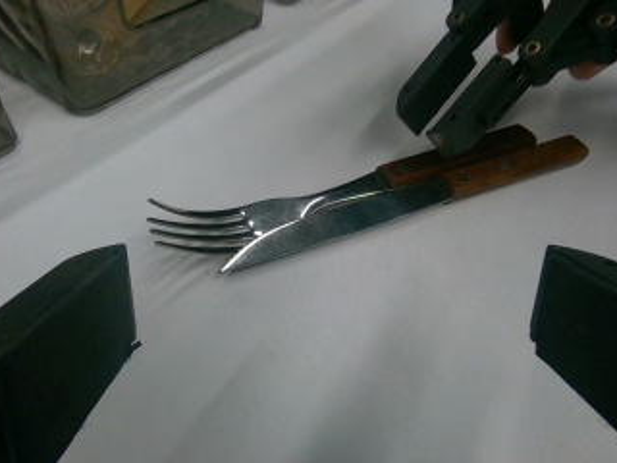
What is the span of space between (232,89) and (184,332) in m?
0.15

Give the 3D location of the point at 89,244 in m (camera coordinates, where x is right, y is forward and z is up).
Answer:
(-0.082, 0.154, -0.005)

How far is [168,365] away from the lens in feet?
0.43

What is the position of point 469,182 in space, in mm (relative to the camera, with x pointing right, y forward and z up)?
(75, 199, 23)

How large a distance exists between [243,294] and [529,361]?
106mm

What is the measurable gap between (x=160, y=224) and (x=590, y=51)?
17.5 cm

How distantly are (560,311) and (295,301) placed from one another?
0.09m

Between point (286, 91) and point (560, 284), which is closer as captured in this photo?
point (560, 284)

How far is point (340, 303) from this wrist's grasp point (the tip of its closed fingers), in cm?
4.6

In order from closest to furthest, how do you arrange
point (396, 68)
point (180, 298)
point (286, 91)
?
point (180, 298), point (286, 91), point (396, 68)

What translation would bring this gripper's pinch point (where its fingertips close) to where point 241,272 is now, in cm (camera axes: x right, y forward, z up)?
(-3.0, 4.3, -0.8)

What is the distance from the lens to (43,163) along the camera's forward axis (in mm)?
175

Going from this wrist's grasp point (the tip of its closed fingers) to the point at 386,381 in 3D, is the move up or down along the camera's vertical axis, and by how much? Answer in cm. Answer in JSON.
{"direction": "down", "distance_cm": 4.2}

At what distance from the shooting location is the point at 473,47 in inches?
7.63

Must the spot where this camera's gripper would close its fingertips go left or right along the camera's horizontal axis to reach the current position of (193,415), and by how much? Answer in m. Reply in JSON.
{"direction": "left", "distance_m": 0.039}

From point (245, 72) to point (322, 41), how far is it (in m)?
0.07

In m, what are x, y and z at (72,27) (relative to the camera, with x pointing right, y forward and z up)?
(-0.099, 0.171, 0.086)

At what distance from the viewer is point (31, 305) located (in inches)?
2.58

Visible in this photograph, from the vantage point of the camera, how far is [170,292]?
0.482ft

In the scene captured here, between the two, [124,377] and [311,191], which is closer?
[124,377]

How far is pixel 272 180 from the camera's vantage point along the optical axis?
19.1 centimetres

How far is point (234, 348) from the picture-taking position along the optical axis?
0.452 feet

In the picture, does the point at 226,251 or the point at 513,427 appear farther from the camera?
the point at 226,251

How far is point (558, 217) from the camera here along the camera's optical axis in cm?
20.5

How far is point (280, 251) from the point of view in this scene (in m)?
0.17

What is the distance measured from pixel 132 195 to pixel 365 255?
100 mm

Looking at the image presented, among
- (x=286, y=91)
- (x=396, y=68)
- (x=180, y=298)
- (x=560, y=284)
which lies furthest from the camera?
(x=396, y=68)
